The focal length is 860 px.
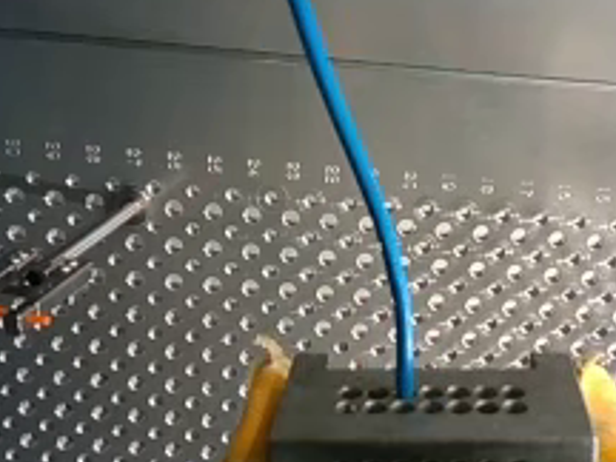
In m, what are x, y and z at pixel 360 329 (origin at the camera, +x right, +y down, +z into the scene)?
(0.028, 0.053, 0.464)

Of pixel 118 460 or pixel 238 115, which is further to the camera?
pixel 118 460

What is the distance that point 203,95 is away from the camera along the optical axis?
43.9 centimetres

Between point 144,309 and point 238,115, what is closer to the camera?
point 238,115

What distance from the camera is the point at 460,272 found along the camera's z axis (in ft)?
1.468

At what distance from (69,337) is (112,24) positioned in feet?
0.549

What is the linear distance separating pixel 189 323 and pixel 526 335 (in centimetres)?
18.2

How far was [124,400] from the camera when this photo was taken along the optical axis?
491 millimetres

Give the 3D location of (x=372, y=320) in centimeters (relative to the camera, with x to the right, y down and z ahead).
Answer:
(3.4, 4.8, 46.0)

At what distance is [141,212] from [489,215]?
179mm

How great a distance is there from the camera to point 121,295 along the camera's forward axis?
47.3cm

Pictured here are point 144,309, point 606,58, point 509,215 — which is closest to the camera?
point 606,58

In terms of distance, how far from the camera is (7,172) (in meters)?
0.461

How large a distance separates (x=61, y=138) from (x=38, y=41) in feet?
0.154

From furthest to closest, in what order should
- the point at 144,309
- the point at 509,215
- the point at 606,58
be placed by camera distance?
the point at 144,309 > the point at 509,215 > the point at 606,58

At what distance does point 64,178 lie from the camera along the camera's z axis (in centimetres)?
45.9

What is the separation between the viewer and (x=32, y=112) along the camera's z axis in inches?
17.77

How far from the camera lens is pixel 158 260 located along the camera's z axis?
46.9 centimetres

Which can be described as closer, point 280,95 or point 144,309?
point 280,95

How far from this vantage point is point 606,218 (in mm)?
431

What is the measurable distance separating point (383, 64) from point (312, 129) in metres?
0.048

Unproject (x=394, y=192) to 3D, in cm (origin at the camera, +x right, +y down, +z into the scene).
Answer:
(4.5, -2.0, 44.1)

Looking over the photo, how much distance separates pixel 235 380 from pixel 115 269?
3.43 inches
